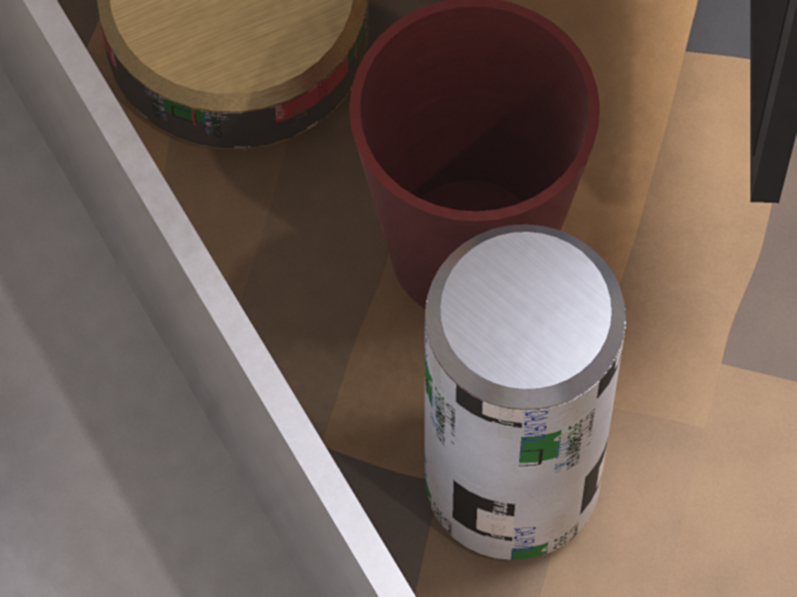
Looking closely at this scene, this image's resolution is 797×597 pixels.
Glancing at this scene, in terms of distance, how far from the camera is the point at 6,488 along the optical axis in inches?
36.55

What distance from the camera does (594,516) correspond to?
0.927 metres

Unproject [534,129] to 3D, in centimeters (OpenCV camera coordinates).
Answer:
(4.1, -5.1, 92.6)

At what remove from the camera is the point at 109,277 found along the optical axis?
0.956 metres

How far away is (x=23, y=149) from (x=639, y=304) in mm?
201

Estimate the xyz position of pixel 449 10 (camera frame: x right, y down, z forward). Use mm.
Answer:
(15, -83, 884)

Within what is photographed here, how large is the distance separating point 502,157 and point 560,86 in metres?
0.060

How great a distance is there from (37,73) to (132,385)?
0.102m

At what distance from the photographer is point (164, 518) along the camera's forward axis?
3.032ft

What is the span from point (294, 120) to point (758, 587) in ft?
0.673

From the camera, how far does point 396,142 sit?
36.38 inches

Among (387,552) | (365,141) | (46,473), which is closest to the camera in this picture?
(387,552)

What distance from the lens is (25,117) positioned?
3.207 ft

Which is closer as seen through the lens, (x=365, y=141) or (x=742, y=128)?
(x=365, y=141)

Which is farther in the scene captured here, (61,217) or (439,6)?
(61,217)

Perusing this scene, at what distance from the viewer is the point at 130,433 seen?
36.81 inches

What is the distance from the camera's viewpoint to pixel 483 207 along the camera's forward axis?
963mm

